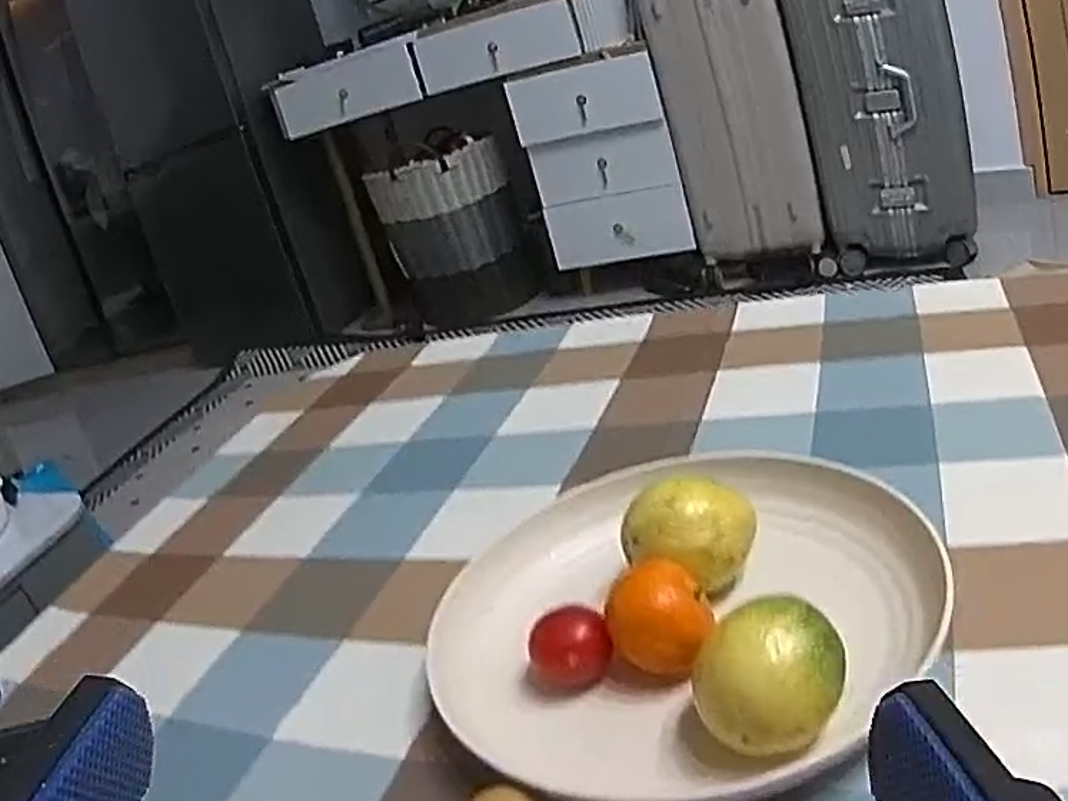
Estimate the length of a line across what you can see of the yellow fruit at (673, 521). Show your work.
Real span ≈ 5.2 cm
Edge pixels: (631, 503), (748, 555)
Span in the image = sqrt((748 - 631)^2 + (555 - 503)^2) = 128 px
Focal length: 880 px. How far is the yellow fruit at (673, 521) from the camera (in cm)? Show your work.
Depth = focal length * real span / span in the image = 880 * 5.2 / 128 = 35.8 cm
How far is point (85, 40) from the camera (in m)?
2.31
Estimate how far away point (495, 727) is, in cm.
31.9
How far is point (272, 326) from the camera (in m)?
2.62
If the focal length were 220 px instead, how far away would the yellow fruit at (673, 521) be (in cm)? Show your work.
Depth = focal length * real span / span in the image = 220 * 5.2 / 128 = 8.9 cm
